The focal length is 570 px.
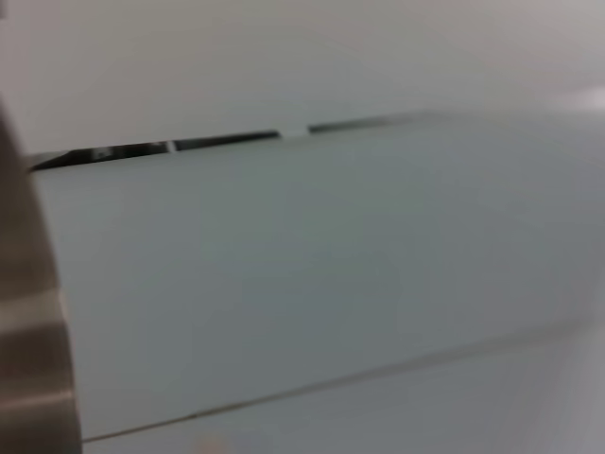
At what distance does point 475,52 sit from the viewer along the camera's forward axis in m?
0.832

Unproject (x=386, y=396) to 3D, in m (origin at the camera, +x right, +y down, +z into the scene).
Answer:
(0.077, 0.168, 0.572)

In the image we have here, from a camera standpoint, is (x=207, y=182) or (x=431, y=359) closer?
(x=431, y=359)

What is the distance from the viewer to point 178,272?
0.667 m

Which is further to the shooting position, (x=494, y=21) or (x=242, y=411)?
(x=494, y=21)

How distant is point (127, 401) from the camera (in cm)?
56.1

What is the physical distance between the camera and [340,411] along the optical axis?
0.560 metres

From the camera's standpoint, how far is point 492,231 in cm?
70.8

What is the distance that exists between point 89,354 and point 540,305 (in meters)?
0.485

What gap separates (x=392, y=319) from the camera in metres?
0.630

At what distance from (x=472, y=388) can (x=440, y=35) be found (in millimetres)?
486

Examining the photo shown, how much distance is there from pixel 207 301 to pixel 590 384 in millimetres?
407

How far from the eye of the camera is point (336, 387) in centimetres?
57.7

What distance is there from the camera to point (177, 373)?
58.2cm

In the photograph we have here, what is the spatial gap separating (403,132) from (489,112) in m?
0.138

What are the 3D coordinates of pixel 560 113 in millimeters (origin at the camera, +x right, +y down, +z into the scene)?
(375, -172, 862)

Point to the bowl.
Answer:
[28,331]
